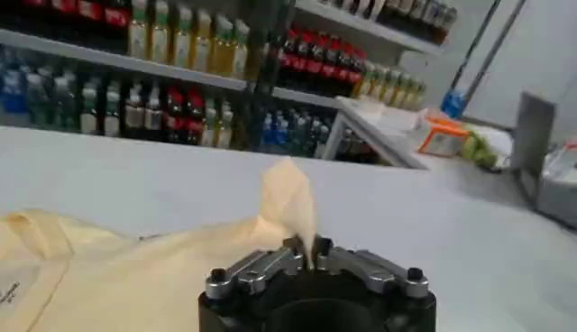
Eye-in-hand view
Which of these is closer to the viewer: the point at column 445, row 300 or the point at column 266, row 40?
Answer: The point at column 445, row 300.
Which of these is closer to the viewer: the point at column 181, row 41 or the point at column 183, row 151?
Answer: The point at column 183, row 151.
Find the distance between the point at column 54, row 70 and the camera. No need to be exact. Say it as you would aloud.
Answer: One hundred seven centimetres.
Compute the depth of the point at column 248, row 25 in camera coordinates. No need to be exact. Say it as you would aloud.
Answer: One hundred twenty-two centimetres.
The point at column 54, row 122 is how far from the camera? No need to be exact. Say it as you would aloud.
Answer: One hundred six centimetres.
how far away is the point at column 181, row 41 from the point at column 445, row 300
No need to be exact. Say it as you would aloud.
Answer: One hundred twelve centimetres.
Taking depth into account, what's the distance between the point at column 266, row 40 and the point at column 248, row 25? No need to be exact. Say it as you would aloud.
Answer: Twenty centimetres.
